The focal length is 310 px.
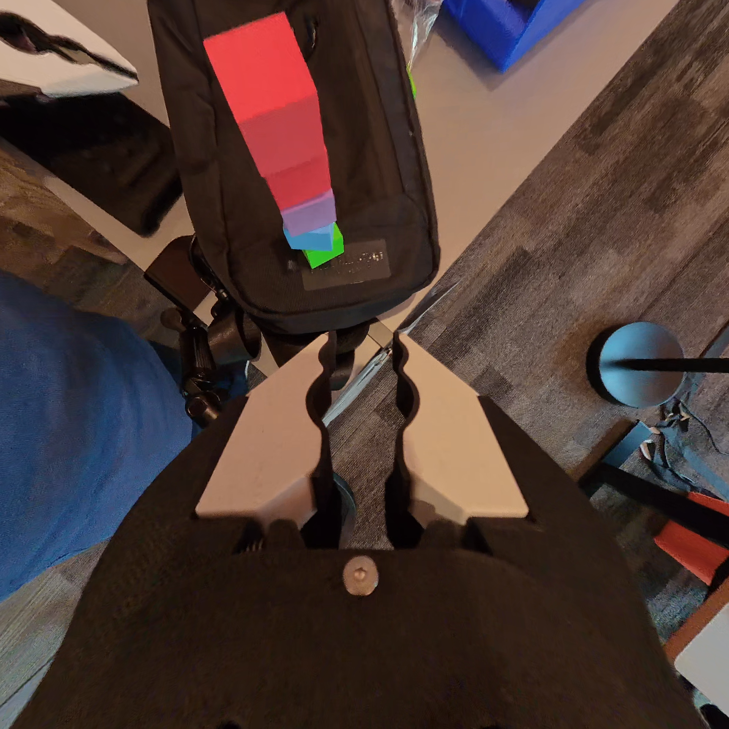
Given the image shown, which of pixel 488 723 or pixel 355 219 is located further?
pixel 355 219

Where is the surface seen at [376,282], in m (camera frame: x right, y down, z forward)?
(0.009, -0.059, 0.221)

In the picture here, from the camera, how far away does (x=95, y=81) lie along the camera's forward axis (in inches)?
9.30

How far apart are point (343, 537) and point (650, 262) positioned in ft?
5.937

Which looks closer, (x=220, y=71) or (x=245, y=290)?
(x=220, y=71)

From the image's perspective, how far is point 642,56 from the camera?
4.480ft

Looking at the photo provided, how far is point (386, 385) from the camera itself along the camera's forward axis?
138.0 centimetres

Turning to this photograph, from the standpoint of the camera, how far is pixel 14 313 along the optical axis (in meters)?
0.282

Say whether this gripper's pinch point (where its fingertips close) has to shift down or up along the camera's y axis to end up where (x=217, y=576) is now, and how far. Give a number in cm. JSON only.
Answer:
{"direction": "down", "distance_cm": 4.9}

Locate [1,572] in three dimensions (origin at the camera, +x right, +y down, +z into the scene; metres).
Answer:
(-0.296, 0.170, 0.250)

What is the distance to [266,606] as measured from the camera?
46 millimetres

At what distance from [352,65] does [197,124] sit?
132 millimetres

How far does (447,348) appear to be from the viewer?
137.8 cm

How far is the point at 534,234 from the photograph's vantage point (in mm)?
1371

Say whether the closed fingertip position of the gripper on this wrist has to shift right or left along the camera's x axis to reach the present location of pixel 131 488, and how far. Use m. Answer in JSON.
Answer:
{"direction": "left", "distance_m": 0.299}

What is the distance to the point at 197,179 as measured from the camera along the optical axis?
0.793 ft

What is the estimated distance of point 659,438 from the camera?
53.64 inches

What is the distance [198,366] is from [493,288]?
1.357m

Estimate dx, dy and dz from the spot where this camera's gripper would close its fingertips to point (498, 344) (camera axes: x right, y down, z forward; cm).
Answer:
(60.1, -7.6, 122.1)

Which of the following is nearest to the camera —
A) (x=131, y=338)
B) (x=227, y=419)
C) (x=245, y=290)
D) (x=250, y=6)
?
(x=227, y=419)

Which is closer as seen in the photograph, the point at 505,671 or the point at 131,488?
the point at 505,671

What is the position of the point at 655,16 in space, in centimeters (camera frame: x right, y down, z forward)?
(29.6, -35.4, 31.1)

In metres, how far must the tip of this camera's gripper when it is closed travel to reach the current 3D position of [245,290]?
0.109

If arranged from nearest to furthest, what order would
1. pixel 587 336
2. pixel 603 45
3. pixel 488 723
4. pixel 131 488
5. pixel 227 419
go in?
1. pixel 488 723
2. pixel 227 419
3. pixel 603 45
4. pixel 131 488
5. pixel 587 336

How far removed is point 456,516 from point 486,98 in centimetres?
40.5

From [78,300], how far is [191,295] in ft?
5.132

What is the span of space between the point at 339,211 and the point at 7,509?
1.134 ft
